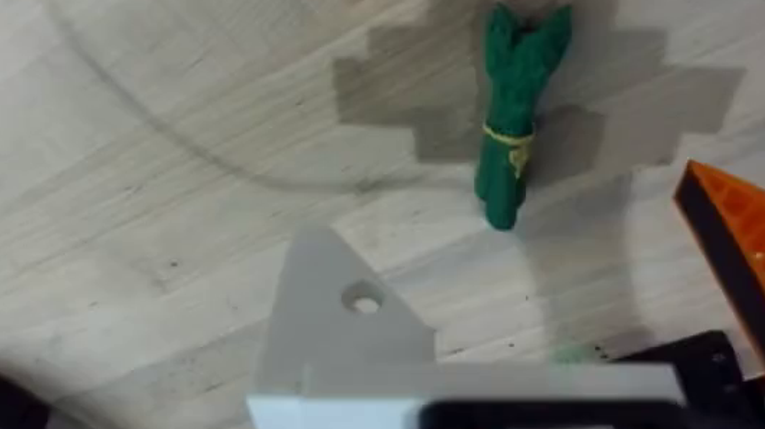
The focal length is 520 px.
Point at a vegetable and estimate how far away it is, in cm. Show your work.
Location: (516, 115)
Edges: (516, 218), (528, 16)
Span in the image = sqrt((528 - 516)^2 + (218 - 16)^2) = 202 px
Actual span: about 8.8 cm
Depth = focal length * actual span / span in the image = 520 * 8.8 / 202 = 22.7 cm
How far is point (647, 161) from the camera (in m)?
0.245
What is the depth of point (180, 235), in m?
0.266
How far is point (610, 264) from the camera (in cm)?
27.8
